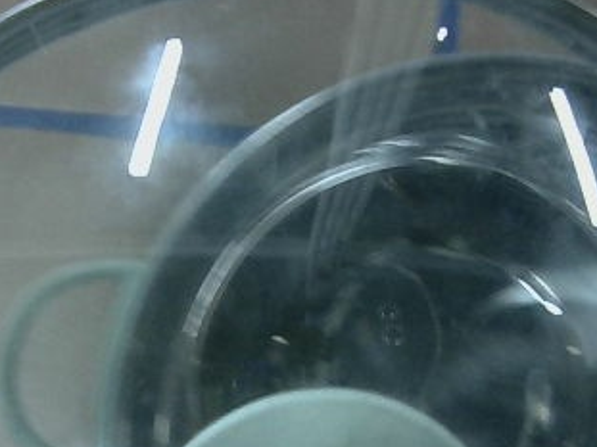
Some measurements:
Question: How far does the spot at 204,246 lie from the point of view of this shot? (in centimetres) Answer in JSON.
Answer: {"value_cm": 21.7}

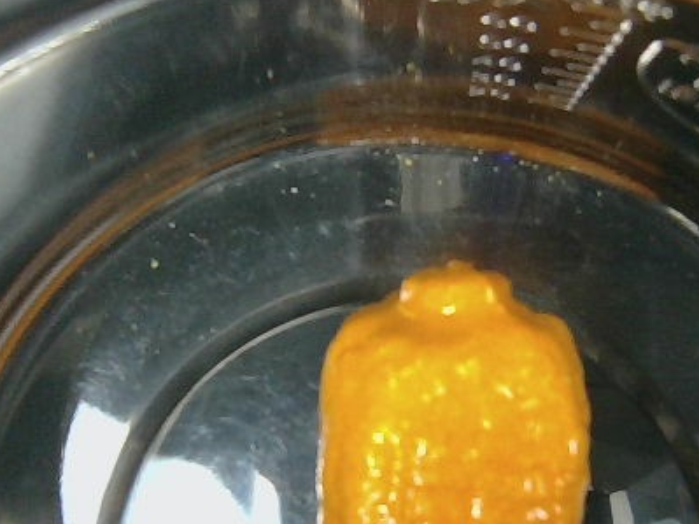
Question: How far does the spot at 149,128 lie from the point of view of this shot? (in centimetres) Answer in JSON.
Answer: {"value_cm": 13.2}

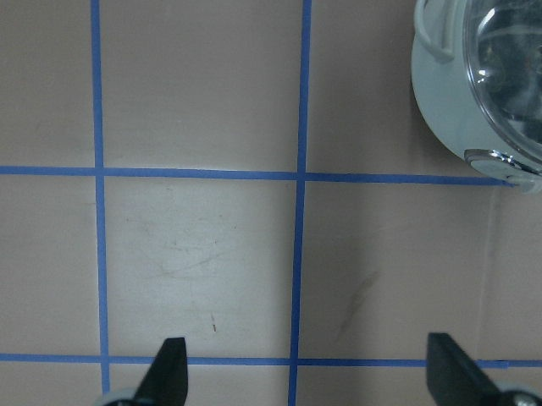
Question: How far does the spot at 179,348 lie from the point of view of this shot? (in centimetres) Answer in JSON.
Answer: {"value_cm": 13.6}

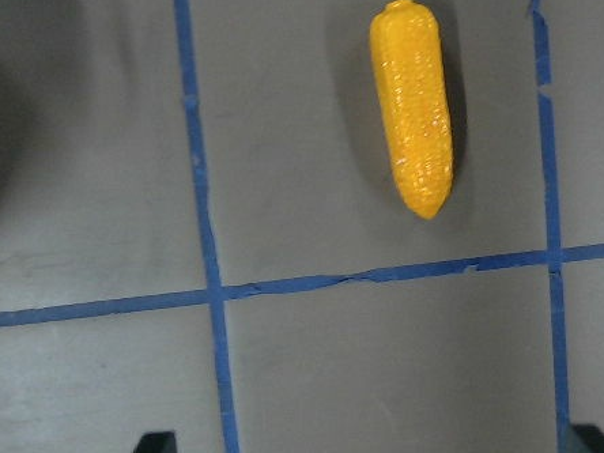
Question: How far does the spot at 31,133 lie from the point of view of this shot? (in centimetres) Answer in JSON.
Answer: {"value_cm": 41.8}

